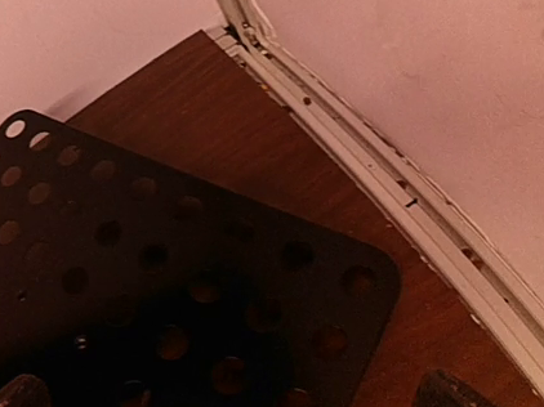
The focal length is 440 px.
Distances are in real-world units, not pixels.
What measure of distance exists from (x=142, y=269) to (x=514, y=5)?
0.26 meters

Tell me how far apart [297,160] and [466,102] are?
14.3cm

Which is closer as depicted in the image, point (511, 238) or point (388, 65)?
point (511, 238)

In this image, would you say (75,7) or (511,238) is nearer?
(511,238)

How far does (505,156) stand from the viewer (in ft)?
0.76

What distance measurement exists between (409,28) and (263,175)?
6.25 inches

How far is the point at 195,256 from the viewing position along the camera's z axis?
0.28m

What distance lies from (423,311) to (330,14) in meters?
0.23

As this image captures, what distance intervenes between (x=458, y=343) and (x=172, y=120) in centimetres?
31.7

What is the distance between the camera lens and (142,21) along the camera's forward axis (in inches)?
17.87

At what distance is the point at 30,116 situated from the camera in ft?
1.21

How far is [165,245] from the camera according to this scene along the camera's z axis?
28.8cm

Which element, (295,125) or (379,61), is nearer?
(379,61)

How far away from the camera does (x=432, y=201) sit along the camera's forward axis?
32.6 centimetres

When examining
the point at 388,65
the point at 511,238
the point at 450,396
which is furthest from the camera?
the point at 388,65

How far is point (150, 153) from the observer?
1.295 ft

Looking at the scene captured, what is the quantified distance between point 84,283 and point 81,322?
28 mm

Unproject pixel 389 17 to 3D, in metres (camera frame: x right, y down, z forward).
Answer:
(0.078, -0.117, 0.256)

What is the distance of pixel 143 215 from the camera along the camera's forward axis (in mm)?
302

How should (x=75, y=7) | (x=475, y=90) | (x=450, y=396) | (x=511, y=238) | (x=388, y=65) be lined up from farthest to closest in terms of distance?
(x=75, y=7) → (x=388, y=65) → (x=511, y=238) → (x=475, y=90) → (x=450, y=396)

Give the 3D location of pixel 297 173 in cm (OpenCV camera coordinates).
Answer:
(1.9, -2.3, 33.5)

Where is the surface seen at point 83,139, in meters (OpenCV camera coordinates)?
(-0.160, -0.053, 0.344)

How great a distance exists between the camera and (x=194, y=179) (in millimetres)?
312
